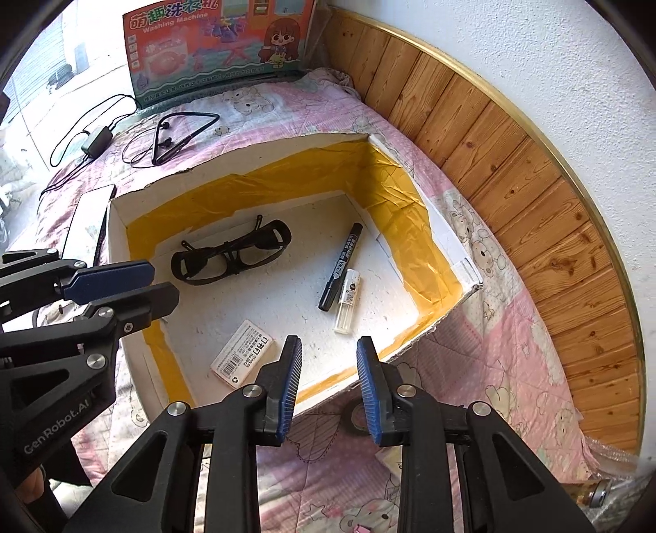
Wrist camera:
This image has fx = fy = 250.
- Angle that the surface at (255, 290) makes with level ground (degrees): 0 degrees
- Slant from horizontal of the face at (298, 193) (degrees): 85 degrees
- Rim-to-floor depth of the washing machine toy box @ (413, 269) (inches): 4in
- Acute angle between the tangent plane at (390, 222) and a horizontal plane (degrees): 89 degrees
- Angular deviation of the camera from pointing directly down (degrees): 29 degrees
